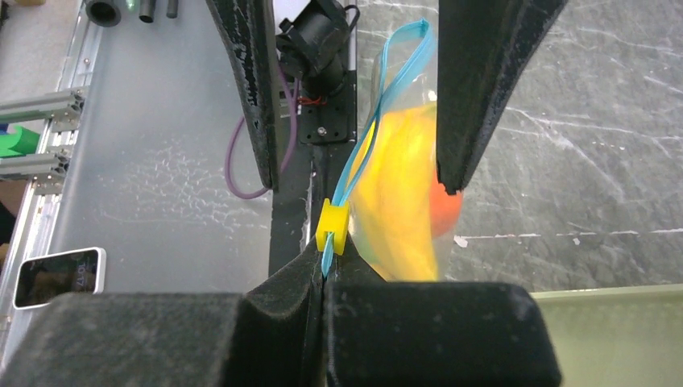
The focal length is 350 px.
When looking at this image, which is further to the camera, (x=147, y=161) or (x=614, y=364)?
(x=147, y=161)

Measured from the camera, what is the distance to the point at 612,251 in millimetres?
385

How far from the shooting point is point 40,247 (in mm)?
560

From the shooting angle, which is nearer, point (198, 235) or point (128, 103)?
point (198, 235)

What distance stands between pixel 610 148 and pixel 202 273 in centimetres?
54.7

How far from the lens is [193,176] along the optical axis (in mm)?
532

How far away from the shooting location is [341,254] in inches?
4.35

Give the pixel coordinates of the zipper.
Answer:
(345, 179)

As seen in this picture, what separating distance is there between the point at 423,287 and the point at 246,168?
1.665 ft

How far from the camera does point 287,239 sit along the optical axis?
468 mm

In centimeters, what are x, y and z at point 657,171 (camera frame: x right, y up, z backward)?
(35.7, 2.4, -39.8)

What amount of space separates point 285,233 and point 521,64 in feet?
1.35

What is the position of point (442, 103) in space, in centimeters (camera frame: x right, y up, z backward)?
(3.2, 2.9, -11.6)

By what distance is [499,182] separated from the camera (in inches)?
17.04

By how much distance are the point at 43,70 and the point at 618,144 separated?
3.257 ft

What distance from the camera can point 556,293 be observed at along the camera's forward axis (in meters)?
0.31

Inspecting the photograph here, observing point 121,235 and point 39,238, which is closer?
point 121,235

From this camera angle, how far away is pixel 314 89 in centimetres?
49.0
